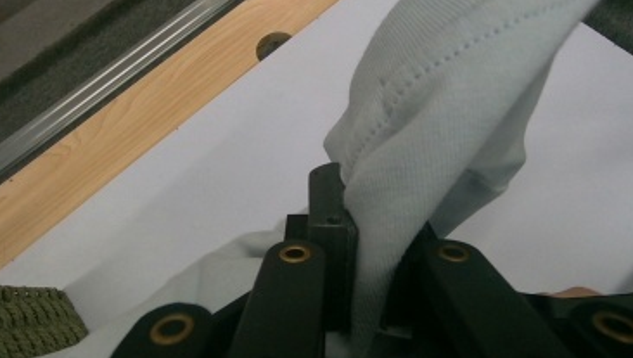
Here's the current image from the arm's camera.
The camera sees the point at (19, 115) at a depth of 113.3 cm.
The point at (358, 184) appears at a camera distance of 8.5 cm.
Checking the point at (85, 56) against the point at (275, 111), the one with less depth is the point at (275, 111).
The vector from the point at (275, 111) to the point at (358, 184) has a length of 31.5 cm.
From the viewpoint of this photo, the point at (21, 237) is 38.0 cm away.
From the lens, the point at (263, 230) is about 35.1 cm away.
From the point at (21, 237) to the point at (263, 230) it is 25.6 cm.
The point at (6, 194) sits 39.8 cm from the camera.
